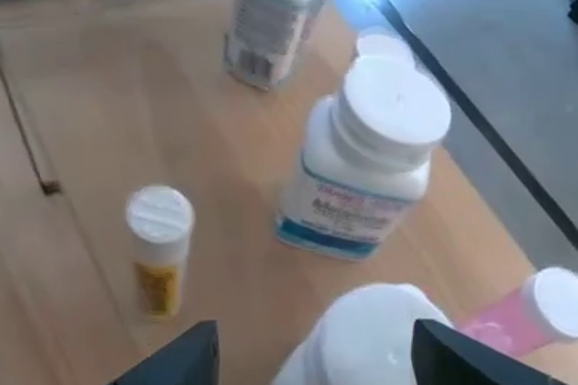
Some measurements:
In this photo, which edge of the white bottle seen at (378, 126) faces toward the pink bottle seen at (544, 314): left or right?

right

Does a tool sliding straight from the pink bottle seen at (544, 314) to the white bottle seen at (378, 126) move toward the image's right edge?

no

